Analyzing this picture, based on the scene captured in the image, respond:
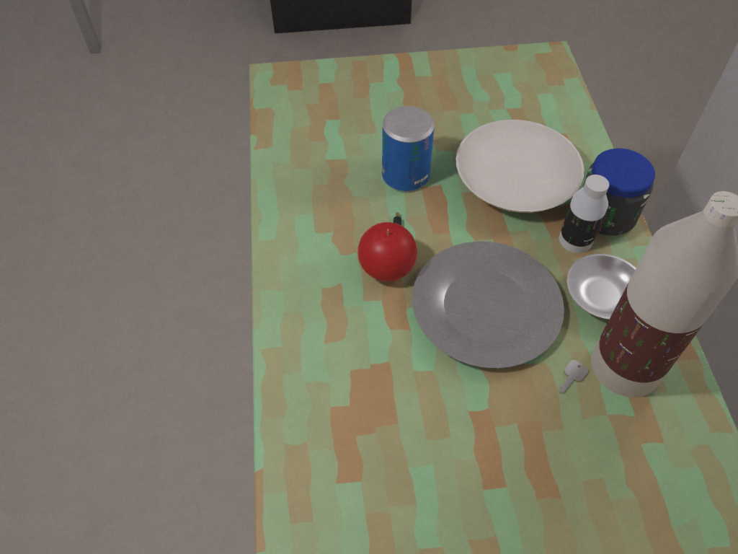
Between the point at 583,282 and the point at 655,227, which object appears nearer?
the point at 583,282

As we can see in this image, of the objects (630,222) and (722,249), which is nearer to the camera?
(722,249)

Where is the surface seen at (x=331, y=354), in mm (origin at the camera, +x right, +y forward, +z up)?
(-48, 895, -100)

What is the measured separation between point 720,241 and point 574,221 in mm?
305

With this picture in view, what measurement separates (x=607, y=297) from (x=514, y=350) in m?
0.163

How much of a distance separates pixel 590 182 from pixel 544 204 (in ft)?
0.404

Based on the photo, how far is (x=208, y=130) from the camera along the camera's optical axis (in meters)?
2.320

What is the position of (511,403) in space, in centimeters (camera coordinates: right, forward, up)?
(17.5, 85.3, -15.6)

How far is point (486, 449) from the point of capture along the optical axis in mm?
820

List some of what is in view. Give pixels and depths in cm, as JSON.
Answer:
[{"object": "bowl", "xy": [519, 166], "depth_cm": 108.0}]

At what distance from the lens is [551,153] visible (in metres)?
1.079

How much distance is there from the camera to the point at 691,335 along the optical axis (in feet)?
2.442

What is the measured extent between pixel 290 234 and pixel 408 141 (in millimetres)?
216

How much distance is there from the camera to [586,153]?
1101mm

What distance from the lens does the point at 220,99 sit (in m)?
2.409

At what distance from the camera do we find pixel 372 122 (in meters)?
1.144

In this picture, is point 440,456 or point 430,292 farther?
point 430,292

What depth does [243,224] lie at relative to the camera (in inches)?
82.07
